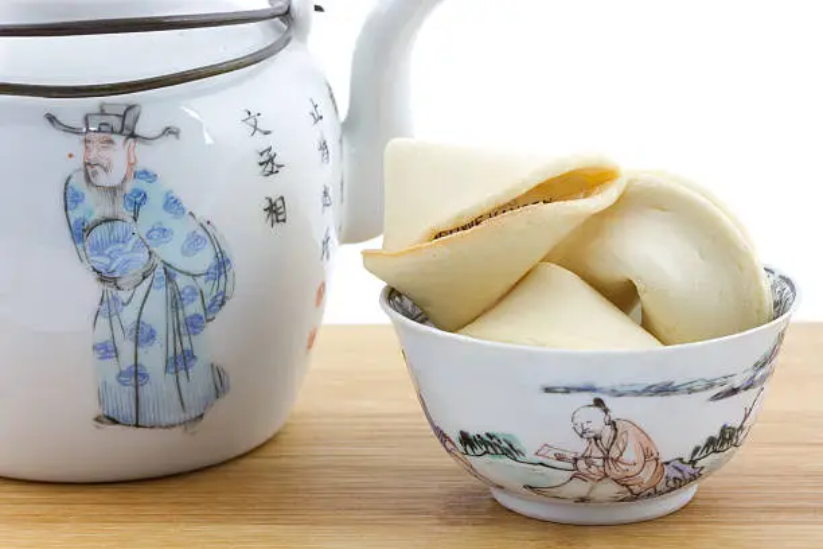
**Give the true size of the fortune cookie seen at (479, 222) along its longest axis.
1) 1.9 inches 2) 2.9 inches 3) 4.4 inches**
2) 2.9 inches

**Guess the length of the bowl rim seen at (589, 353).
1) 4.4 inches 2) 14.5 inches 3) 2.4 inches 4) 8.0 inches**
1) 4.4 inches

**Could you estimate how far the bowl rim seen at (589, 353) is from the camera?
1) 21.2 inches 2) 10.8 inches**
1) 21.2 inches

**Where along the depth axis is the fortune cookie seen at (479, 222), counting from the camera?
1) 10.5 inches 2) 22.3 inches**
2) 22.3 inches

